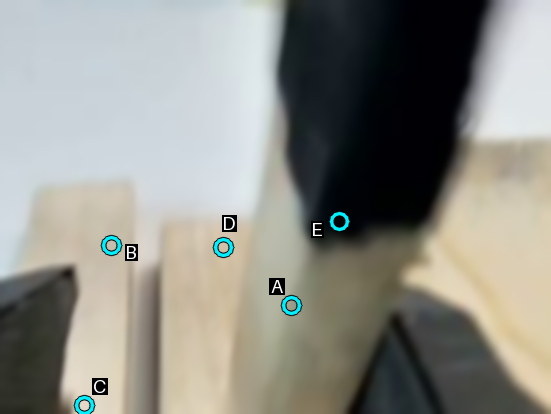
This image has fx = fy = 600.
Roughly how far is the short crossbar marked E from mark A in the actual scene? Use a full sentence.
A straight line from the short crossbar marked E to mark A would be 1.3 cm long.
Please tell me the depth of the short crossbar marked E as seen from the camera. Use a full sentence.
The short crossbar marked E has a depth from the camera of 5.4 cm.
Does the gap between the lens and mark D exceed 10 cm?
yes
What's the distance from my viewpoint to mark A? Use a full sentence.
Measured from the camera, mark A is 6.3 cm away.
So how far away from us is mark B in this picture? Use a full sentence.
Measured from the camera, mark B is 18.8 cm away.
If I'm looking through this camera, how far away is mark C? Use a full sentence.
The distance from the camera to mark C is 13.9 cm.
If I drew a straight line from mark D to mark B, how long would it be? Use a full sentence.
Mark D and mark B are 3.6 cm apart.
